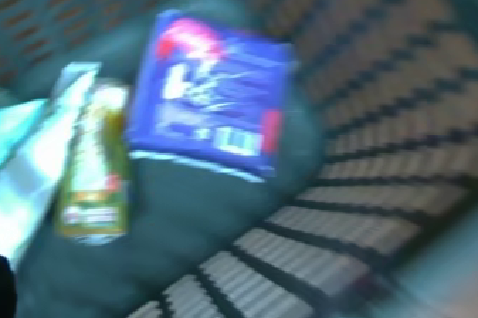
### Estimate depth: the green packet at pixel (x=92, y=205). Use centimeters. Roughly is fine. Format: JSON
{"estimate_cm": 37}

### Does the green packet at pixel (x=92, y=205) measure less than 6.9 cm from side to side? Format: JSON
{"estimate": true}

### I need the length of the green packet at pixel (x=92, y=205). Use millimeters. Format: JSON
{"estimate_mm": 134}

